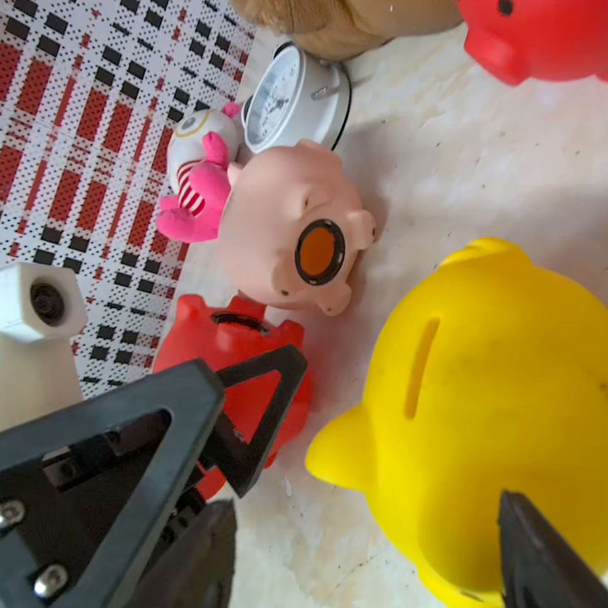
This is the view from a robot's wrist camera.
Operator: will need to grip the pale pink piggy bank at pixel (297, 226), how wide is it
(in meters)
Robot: ~0.111 metres
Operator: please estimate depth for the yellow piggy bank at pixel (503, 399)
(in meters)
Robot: ~0.112 metres
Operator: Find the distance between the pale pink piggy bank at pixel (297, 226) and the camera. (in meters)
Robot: ~0.290 metres
